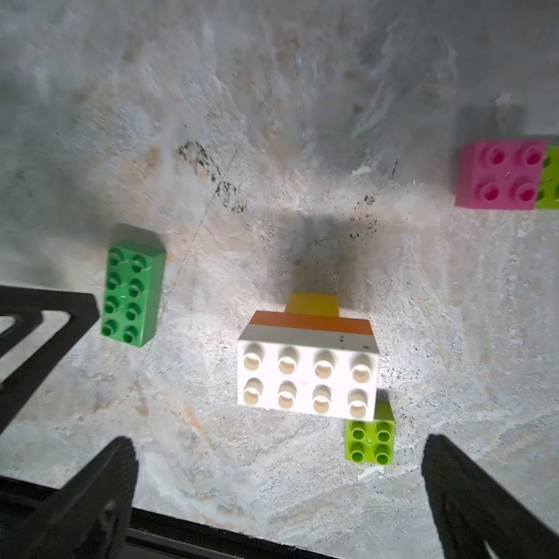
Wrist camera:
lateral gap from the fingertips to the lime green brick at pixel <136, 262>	left by 92mm
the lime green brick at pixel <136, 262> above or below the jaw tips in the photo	above
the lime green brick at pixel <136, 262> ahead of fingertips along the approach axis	126mm
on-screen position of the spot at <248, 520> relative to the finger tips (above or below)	below
